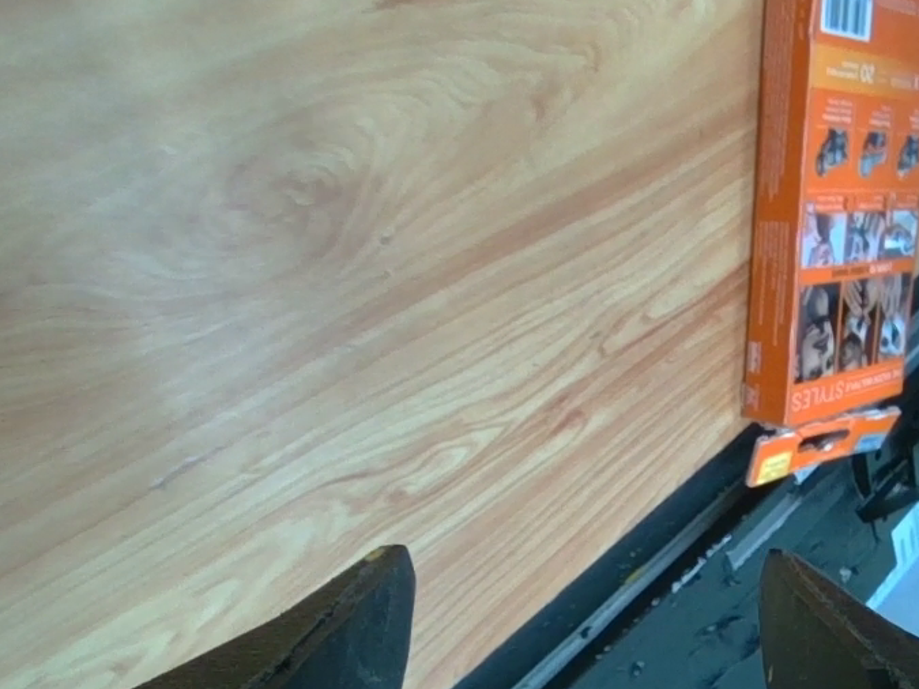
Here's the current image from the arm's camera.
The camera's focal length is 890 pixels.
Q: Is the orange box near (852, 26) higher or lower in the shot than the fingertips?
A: Higher.
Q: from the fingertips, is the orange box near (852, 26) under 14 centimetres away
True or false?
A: False.
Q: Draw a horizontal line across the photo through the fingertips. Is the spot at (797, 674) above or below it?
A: Below.
